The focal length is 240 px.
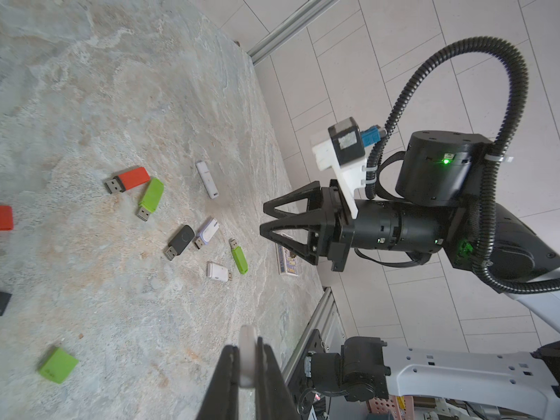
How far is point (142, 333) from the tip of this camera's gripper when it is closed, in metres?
0.177

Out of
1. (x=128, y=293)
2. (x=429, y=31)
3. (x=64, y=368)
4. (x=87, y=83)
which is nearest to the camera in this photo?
(x=64, y=368)

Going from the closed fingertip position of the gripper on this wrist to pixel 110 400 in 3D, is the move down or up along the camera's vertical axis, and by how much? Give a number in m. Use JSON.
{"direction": "down", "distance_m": 0.091}

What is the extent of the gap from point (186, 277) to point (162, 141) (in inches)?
6.77

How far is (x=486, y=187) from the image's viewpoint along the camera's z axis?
0.257m

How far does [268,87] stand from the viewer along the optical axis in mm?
752

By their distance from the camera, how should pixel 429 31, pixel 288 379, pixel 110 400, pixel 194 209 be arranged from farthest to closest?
pixel 429 31, pixel 288 379, pixel 194 209, pixel 110 400

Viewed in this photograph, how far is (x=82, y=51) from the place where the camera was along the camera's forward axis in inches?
9.15

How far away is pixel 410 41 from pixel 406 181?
1.691 ft

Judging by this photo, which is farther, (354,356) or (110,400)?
(354,356)

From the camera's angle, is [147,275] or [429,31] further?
[429,31]

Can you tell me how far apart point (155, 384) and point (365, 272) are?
0.633m

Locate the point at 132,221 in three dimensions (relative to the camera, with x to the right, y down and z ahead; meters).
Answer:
(-0.157, 0.011, 0.231)

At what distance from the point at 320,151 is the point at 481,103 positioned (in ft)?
1.840

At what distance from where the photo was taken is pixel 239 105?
0.550m

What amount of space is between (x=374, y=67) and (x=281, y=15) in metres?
0.273

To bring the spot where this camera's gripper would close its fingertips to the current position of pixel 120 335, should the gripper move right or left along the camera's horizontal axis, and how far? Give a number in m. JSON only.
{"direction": "left", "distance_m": 0.131}

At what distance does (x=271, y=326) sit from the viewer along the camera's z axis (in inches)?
15.93

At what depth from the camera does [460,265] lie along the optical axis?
0.944 feet

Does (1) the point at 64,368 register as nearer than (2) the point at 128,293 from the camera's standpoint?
Yes

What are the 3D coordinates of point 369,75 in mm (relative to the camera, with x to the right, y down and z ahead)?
(227, -328, 667)

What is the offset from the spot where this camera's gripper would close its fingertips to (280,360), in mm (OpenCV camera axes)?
(11, 191, 308)

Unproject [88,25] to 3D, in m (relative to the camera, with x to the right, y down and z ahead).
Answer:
(-0.217, -0.196, 0.248)

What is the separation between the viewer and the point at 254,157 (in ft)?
1.765

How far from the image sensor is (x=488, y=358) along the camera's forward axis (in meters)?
0.380

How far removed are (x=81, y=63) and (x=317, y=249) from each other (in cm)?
32.1

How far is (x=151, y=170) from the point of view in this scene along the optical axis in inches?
10.64
